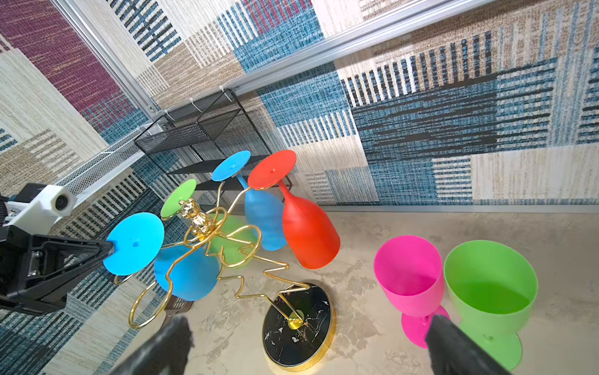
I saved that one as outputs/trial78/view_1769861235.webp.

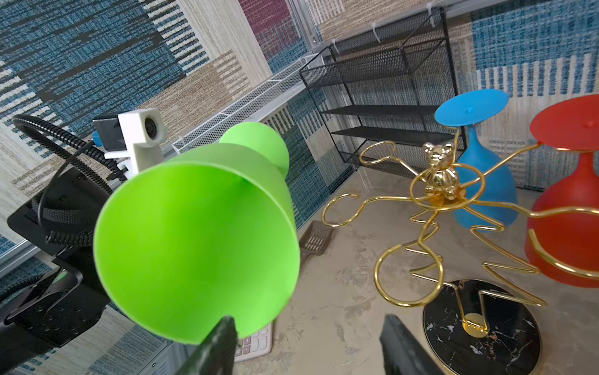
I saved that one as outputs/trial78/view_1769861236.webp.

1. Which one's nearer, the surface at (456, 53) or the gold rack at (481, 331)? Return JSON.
{"value": "gold rack at (481, 331)"}
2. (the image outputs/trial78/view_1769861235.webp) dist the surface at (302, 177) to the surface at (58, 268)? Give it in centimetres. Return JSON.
{"value_cm": 53.9}
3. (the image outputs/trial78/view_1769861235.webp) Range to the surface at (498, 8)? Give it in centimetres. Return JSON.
{"value_cm": 33.1}
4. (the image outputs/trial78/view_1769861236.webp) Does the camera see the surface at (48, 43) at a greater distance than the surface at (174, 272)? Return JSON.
{"value": true}
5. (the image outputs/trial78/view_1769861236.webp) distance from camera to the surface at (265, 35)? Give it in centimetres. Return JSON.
{"value_cm": 69.3}
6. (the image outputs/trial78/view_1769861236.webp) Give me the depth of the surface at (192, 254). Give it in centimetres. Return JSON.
{"value_cm": 14.2}
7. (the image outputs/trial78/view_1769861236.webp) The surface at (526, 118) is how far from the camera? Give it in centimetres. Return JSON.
{"value_cm": 46.7}
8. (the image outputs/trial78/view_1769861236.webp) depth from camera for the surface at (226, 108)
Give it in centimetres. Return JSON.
{"value_cm": 64.8}
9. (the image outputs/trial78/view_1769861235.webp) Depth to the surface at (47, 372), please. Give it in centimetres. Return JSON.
{"value_cm": 62.1}
